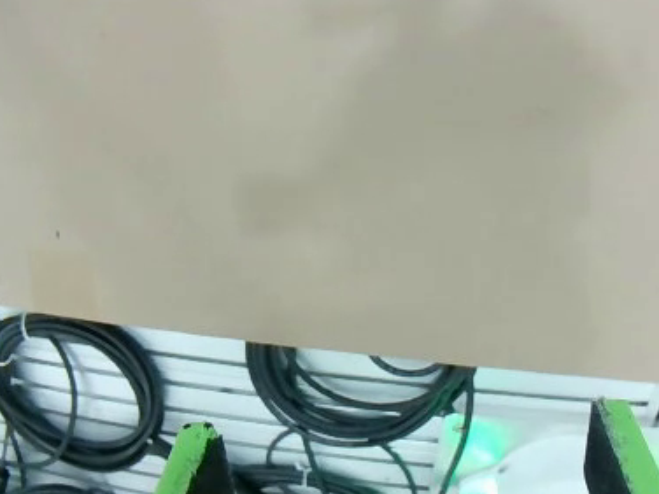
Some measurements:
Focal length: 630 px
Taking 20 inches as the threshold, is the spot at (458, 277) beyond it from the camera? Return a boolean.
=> false
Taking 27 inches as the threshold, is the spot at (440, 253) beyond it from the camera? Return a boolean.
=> false
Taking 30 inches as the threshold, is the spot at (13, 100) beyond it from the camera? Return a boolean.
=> false
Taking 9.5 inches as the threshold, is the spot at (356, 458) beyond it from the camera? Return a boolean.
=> true
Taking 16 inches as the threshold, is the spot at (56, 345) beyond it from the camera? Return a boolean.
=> true
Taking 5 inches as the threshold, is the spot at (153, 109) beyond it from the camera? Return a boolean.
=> true
